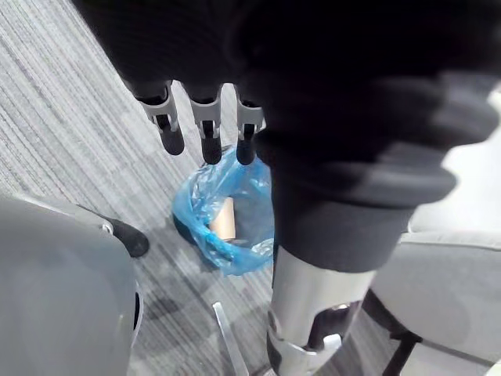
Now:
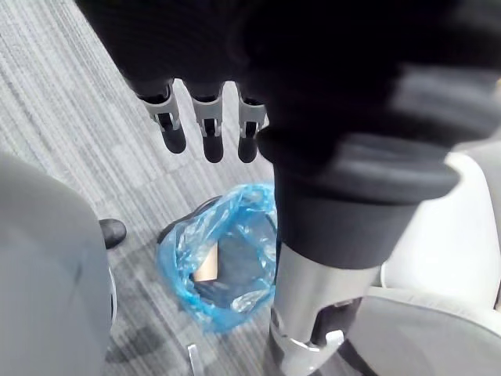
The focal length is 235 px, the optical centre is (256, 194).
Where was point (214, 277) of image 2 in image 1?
[233, 236]
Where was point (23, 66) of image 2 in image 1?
[28, 42]
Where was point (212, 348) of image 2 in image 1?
[238, 307]
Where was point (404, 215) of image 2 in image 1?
on the gripper
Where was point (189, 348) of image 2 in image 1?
[214, 305]
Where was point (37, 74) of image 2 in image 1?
[41, 49]
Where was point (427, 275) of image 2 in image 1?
[456, 215]
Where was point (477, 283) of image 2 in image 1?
out of view
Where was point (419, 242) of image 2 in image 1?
hidden
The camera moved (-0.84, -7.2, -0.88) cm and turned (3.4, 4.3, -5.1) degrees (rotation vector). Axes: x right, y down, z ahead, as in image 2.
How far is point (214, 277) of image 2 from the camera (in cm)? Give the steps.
Match in image 1: (233, 236)
Lens distortion: small
With the camera's turn undone = (233, 236) rotated by (-3.4, -4.3, 5.1) degrees = (210, 248)
Parallax in y = 248 − 277 = -29 px
Pixels from centre = 248 − 194 = 54 px
Depth = (focal length × move down − pixels from centre × move ahead) / parallax = (235 × (-7.2) − 54 × (-0.88)) / (-29) = (-1692 − (-47.52)) / (-29) = -1644.48 / (-29) = 56.7 cm
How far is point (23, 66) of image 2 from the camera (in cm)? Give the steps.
Match in image 1: (28, 42)
Lens distortion: too large to triangulate
Estimated depth ≈ 48.0 cm
